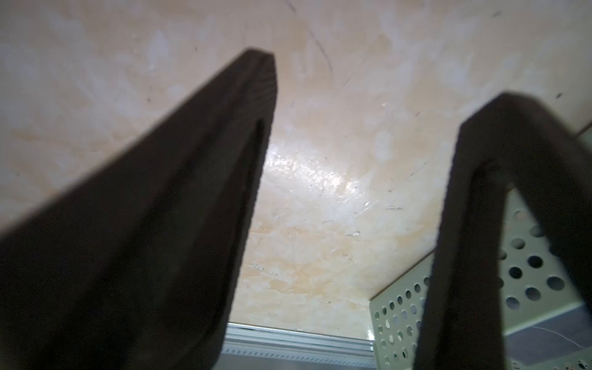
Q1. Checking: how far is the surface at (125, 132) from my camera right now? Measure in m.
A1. 0.17 m

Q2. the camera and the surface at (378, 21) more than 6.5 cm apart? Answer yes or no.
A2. Yes

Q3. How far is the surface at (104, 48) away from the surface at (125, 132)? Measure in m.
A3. 0.06 m

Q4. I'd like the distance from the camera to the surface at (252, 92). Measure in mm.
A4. 75 mm

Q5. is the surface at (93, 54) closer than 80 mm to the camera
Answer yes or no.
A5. No

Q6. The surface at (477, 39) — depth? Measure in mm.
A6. 162 mm

